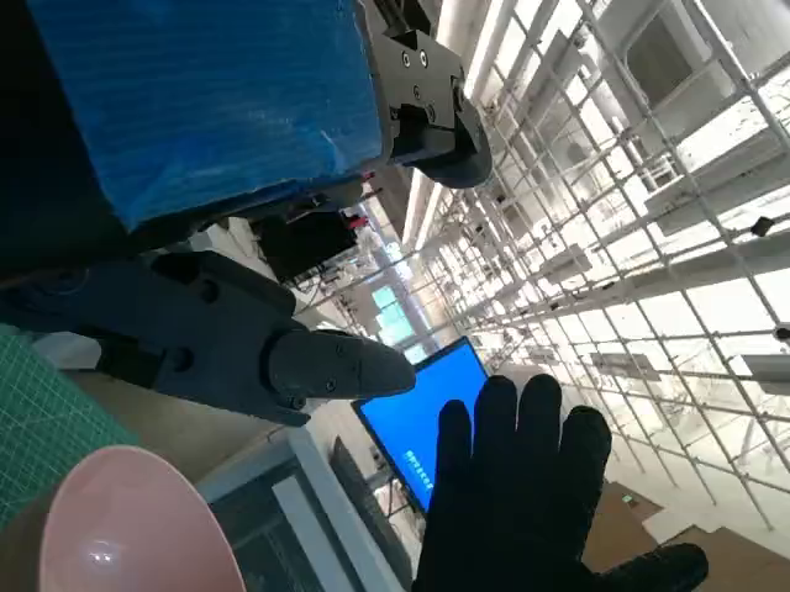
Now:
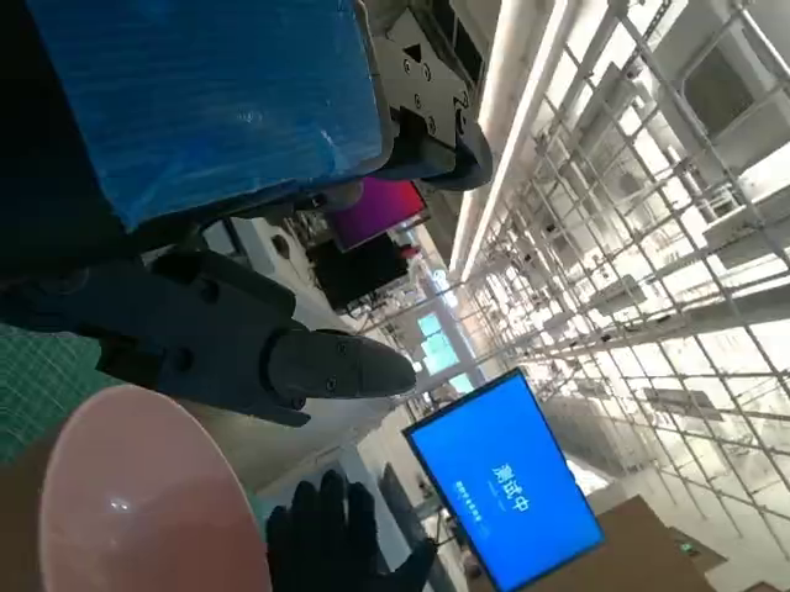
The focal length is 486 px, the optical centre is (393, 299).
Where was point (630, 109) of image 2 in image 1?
[576, 78]
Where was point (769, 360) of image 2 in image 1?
[702, 323]
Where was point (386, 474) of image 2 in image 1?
[336, 447]
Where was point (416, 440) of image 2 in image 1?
[366, 412]
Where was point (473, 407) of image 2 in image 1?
[423, 377]
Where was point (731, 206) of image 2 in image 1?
[670, 176]
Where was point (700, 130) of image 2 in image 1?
[642, 99]
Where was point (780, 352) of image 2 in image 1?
[713, 314]
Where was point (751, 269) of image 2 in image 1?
[687, 236]
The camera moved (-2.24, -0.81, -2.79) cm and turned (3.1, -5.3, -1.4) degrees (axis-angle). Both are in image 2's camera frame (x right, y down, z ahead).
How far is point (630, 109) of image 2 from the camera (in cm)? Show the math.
Same point in image 1: (576, 78)
Lens distortion: small
Without the rotation = (576, 78) rotated by (-3.1, 5.3, 1.4) degrees = (630, 106)
Disparity in y = 106 − 109 = -3 px, too small to triangulate
Depth by eye ≈ 324.4 cm
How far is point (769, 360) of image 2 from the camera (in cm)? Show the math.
Same point in image 1: (702, 323)
Lens distortion: small
Without the rotation = (702, 323) rotated by (-3.1, 5.3, 1.4) degrees = (770, 361)
Disparity in x = 770 − 769 = 1 px, too small to triangulate
Depth by eye ≈ 301.7 cm
